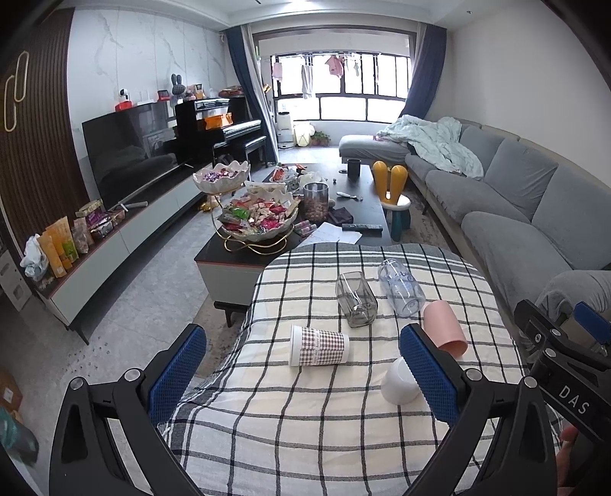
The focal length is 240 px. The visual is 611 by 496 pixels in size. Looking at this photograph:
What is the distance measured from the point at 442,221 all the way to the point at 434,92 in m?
2.410

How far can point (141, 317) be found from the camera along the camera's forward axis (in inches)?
42.34

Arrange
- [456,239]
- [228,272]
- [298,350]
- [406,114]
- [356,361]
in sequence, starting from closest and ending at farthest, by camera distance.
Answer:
[298,350] → [356,361] → [228,272] → [456,239] → [406,114]

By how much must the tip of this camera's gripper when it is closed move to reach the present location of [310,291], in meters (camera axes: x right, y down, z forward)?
(0.017, 0.038, 0.385)

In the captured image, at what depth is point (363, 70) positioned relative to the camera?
10.909 ft

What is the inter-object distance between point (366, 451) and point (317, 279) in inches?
15.18

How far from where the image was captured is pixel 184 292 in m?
1.236

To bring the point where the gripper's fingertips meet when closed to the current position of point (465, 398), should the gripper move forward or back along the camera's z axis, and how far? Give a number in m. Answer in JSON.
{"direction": "back", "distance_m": 0.077}

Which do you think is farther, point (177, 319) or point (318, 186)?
point (177, 319)

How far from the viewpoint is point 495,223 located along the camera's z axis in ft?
2.893

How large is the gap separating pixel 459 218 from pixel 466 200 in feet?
0.433

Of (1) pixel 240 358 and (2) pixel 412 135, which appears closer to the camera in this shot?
(1) pixel 240 358

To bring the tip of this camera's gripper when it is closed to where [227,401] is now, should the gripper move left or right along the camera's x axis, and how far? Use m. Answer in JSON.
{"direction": "left", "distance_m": 0.123}

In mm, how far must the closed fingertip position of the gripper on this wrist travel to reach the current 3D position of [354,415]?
276

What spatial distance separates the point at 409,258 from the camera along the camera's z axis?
0.586 meters

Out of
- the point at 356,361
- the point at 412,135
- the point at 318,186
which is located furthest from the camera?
the point at 412,135

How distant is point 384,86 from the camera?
3.505 meters

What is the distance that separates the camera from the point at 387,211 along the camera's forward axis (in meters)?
1.571

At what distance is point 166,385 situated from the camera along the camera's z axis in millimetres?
65

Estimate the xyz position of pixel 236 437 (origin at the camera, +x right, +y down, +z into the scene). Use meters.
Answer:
(-0.093, 0.253, 0.250)

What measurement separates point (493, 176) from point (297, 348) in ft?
6.638

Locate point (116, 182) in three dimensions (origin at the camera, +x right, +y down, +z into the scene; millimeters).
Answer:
(-1411, -580, 1287)

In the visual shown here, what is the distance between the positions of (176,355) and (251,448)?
27.8cm

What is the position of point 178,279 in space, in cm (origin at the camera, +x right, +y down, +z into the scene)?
(-78.3, 12.8, 133.5)

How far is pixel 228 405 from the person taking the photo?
0.310m

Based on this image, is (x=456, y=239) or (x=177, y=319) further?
(x=456, y=239)

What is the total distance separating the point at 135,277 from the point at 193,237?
576 millimetres
